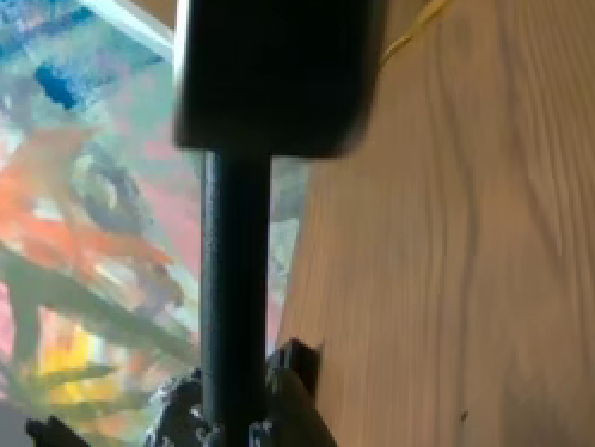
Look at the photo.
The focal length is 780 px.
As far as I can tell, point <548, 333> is 37.3cm from the camera.
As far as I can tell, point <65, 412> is 122.1cm from the camera.
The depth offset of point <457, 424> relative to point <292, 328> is -21.1cm.
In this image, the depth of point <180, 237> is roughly 97.6cm.
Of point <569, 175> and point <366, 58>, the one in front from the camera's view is point <366, 58>.
